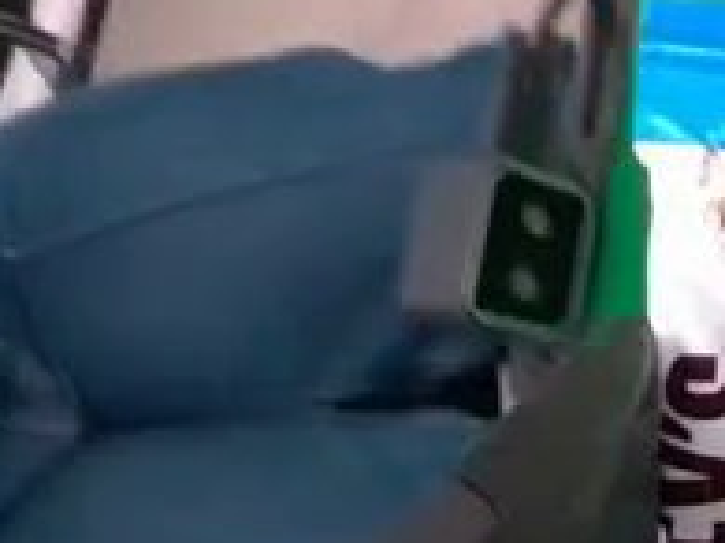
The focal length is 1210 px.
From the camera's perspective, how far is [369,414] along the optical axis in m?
0.668

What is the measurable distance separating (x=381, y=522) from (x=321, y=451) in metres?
0.062

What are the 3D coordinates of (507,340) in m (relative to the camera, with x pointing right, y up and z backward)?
(0.041, -0.019, -0.336)

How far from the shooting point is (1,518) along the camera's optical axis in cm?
71.4

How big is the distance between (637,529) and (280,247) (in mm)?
577

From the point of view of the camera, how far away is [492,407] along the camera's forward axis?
0.673 meters

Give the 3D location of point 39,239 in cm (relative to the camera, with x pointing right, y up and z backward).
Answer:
(-17.0, 1.9, -72.5)

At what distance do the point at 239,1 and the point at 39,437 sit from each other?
4.180 ft

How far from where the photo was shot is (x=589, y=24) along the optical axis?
0.370 meters

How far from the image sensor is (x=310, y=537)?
608 mm

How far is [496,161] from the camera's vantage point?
323 millimetres

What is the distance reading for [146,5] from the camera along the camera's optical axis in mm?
2077

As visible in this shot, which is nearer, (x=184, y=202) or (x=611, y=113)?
(x=611, y=113)

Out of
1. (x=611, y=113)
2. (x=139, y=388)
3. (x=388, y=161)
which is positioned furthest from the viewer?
(x=139, y=388)

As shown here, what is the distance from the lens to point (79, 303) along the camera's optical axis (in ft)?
2.340

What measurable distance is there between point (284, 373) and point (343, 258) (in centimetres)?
7.3

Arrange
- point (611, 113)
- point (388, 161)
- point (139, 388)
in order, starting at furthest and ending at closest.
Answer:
point (139, 388)
point (388, 161)
point (611, 113)

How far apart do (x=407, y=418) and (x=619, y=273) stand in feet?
1.055

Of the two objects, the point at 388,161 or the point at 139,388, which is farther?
the point at 139,388

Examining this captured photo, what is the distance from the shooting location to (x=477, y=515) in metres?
0.070

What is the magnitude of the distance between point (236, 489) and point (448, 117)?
216mm

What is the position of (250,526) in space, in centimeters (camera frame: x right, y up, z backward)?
(-4.9, -12.3, -62.9)
